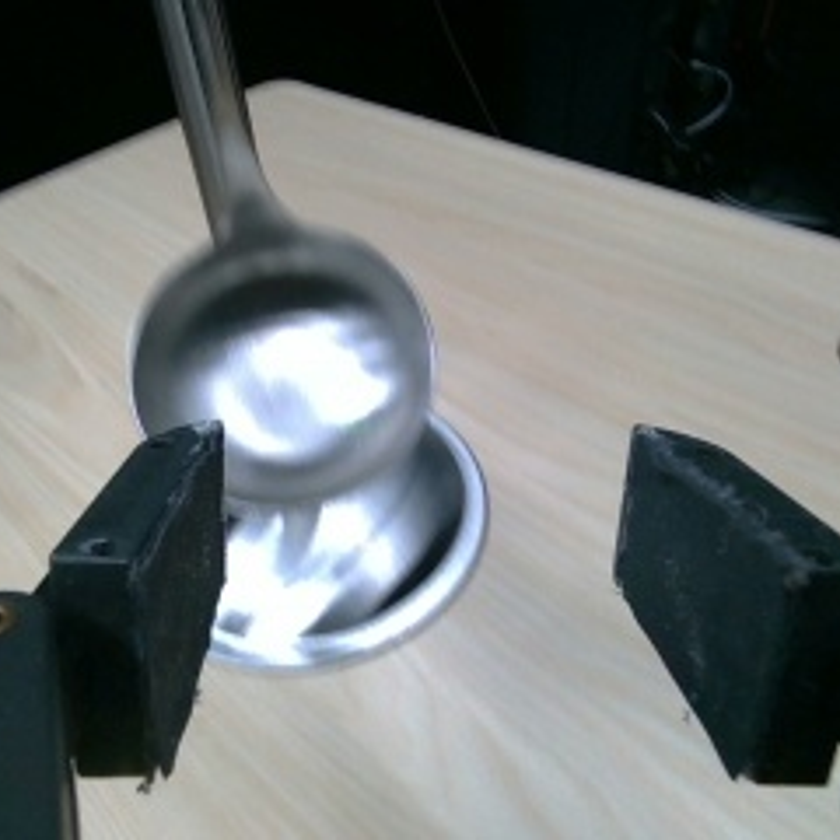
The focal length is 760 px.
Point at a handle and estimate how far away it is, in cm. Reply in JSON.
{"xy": [197, 43], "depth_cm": 19.5}
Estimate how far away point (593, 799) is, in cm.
22.6
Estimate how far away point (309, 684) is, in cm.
26.3
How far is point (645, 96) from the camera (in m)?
1.308
